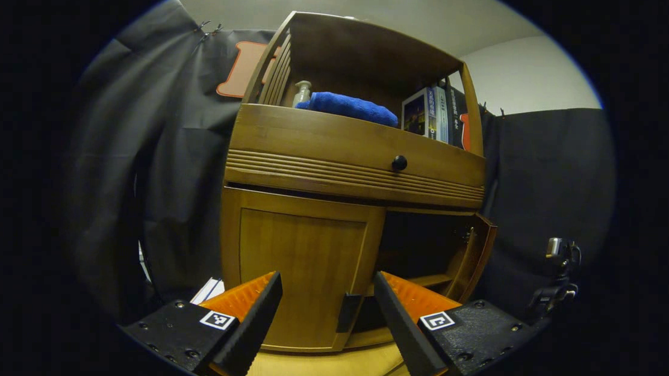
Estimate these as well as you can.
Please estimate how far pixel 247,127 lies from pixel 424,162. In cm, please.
31.5 centimeters.
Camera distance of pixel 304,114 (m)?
0.288 meters.
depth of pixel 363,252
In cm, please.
32.1 centimeters.
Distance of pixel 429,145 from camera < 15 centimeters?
No.
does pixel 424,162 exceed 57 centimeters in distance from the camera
No.
